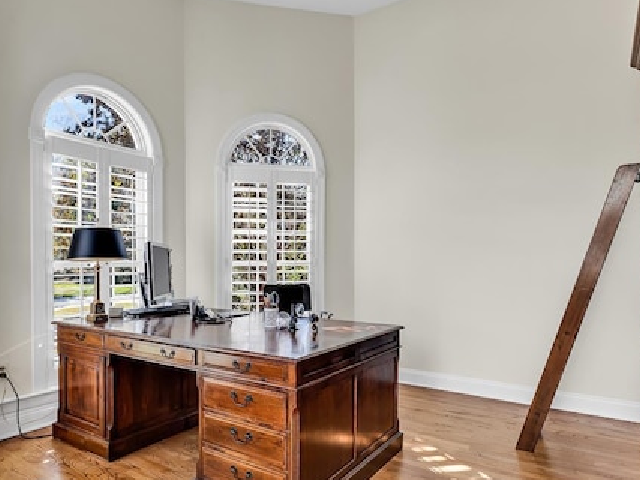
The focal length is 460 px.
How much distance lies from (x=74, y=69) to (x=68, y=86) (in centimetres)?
17

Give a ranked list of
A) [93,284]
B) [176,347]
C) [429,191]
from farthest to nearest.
1. [429,191]
2. [93,284]
3. [176,347]

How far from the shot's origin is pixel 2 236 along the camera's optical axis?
3.20 meters

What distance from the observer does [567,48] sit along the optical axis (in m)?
3.93

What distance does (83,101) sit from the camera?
3.86m

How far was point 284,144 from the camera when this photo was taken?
499cm

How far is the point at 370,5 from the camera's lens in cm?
495

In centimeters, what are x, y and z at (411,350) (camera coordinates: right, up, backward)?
(92, -111, -459)

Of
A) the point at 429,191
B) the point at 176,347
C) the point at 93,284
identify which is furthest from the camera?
the point at 429,191

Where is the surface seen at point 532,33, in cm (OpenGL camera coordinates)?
(182, 175, -411)

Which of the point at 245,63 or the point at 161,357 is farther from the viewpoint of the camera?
the point at 245,63

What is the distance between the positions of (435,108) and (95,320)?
11.6 ft

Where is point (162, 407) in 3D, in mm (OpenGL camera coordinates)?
(-1114, -1187, -3199)

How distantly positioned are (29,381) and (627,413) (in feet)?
14.9

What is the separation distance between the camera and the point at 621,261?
3.64 metres

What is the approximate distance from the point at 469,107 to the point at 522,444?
2932mm

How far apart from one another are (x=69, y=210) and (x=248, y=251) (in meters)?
1.67

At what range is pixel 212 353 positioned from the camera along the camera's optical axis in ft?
7.58

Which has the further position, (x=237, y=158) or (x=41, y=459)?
(x=237, y=158)

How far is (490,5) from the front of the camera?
4.34 m

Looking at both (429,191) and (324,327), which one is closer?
(324,327)

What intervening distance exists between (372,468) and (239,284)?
8.20 ft

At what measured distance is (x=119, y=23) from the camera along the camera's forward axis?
13.5 feet
